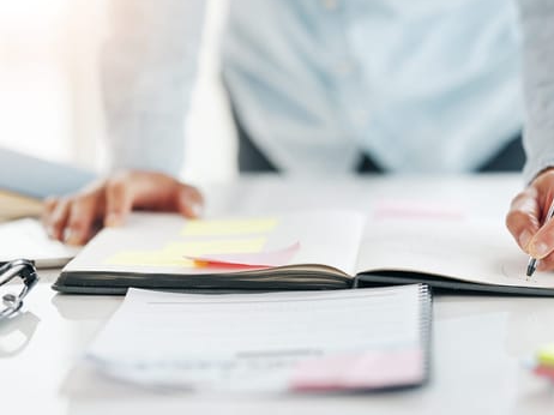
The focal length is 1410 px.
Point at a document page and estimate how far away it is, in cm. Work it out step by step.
Position in the image: (268, 341)
Edge pixels: (92, 343), (426, 338)
Span in pixels = √((426 − 92)² + (343 − 338)²) = 334 px
True span ≈ 18.5 cm
Distance = focal length × true span / span in pixels = 1410 × 18.5 / 334 = 78.1 cm
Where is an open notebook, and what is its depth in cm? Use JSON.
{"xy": [323, 254], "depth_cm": 91.7}
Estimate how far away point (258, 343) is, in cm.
77.9
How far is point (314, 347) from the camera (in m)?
0.771
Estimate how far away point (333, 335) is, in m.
0.788
